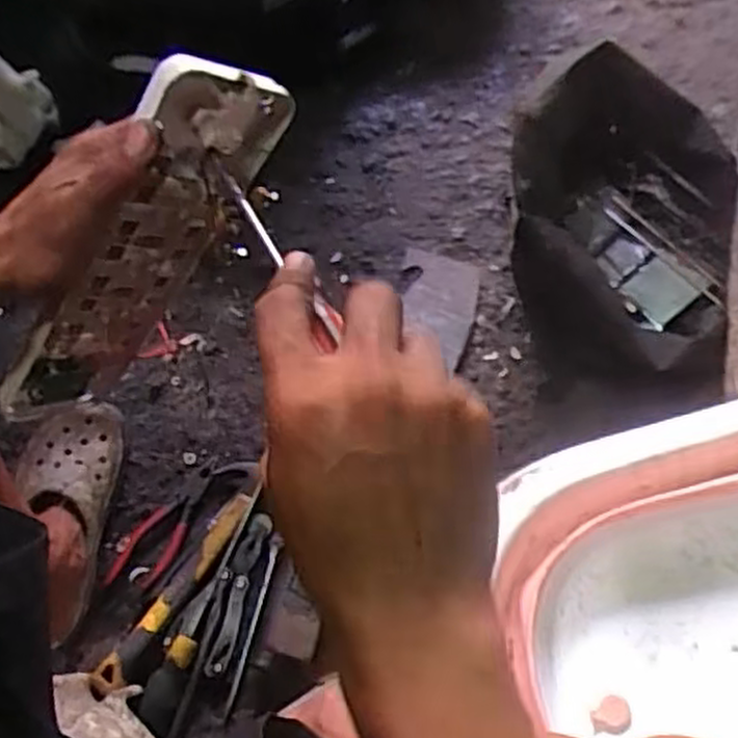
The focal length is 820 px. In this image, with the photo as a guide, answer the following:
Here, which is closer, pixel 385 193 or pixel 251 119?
pixel 251 119

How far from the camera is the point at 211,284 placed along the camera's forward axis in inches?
38.79

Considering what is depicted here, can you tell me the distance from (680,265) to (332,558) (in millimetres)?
756

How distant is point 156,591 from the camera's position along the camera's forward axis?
84.1cm

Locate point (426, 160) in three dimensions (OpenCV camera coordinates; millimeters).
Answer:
(74, -272, 1079)

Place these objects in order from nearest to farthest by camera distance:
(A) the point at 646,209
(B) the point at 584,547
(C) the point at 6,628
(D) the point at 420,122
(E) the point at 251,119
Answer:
1. (E) the point at 251,119
2. (C) the point at 6,628
3. (B) the point at 584,547
4. (A) the point at 646,209
5. (D) the point at 420,122

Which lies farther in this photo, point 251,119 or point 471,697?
point 251,119

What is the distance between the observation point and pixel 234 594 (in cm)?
82.9

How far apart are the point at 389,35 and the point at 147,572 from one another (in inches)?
28.50

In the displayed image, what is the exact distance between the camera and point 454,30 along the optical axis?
1.173 m

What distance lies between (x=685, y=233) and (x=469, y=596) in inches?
31.26

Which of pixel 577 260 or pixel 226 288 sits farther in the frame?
pixel 226 288

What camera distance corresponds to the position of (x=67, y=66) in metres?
1.060

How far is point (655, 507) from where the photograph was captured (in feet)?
2.682

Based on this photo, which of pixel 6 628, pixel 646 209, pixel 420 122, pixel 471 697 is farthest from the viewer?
pixel 420 122

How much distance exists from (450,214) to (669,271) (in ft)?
0.917

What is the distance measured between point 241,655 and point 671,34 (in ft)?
3.204

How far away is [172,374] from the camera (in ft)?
3.075

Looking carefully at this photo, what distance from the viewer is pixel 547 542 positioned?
82.5 centimetres

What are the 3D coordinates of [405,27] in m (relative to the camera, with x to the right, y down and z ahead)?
(0.051, -0.479, 1.158)

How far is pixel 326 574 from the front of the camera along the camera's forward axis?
284 mm

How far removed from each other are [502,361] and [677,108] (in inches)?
12.87

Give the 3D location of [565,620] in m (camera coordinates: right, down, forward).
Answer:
(0.192, 0.247, 0.811)
